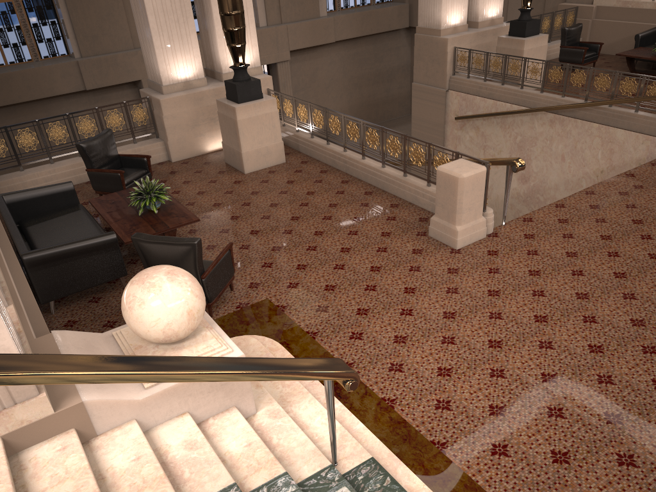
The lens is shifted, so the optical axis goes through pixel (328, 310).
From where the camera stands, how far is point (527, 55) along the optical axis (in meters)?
10.6

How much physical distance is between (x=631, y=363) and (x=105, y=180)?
6585mm

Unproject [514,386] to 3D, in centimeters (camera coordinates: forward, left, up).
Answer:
(426, -141, -57)

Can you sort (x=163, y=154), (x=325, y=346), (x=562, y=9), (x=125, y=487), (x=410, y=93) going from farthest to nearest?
(x=410, y=93) > (x=562, y=9) > (x=163, y=154) > (x=325, y=346) > (x=125, y=487)

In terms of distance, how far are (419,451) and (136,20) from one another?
807cm

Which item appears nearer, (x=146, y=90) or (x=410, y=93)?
(x=146, y=90)

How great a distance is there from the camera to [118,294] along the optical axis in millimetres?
5783

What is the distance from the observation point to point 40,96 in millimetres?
13460

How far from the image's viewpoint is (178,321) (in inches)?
131

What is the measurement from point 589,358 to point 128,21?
1411 cm

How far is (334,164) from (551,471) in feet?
19.1

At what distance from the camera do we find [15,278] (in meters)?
4.77

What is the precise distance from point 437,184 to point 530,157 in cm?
541

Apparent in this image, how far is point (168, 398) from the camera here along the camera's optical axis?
3.33 meters

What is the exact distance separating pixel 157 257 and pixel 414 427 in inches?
103

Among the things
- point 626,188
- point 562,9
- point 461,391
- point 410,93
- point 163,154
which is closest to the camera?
point 461,391

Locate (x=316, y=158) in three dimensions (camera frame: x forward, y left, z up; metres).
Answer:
(8.68, 0.17, 2.34)

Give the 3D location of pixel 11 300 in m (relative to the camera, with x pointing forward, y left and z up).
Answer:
(3.76, 2.11, 0.07)

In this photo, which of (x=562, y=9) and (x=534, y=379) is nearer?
(x=534, y=379)

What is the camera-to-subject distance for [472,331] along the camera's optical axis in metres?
4.85

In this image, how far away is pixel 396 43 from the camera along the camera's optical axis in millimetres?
19018

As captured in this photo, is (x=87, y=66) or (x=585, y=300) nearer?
(x=585, y=300)

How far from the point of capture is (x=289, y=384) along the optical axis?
4231 millimetres
